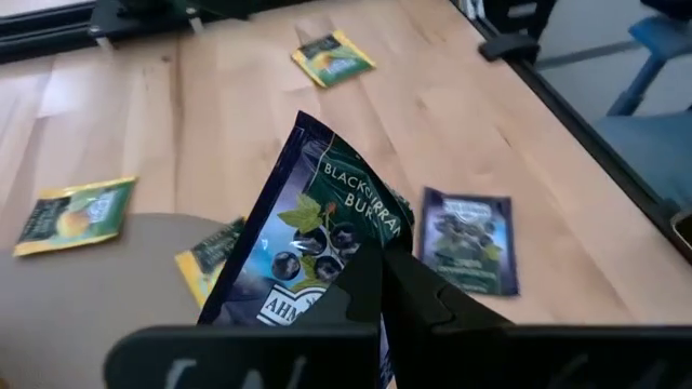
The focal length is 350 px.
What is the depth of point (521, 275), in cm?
23.0
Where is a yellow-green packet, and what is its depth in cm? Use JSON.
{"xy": [78, 214], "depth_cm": 27.0}
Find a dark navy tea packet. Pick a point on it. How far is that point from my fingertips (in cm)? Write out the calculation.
Where the fingertips would meet: pixel (381, 258), depth: about 11.0 cm
Dark navy tea packet: pixel (467, 233), depth: about 24.3 cm
Forward = object depth - fingertip depth = 24.3 - 11.0 = 13.3 cm
Right of the fingertips: about 7.2 cm
Down from the fingertips: about 0.6 cm
Distance = sqrt(forward^2 + right^2 + down^2) = sqrt(13.3^2 + 7.2^2 + 0.6^2) = 15.1 cm
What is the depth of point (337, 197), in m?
0.112
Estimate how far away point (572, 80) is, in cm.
156.5
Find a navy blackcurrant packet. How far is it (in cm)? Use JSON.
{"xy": [328, 205], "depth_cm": 11.2}
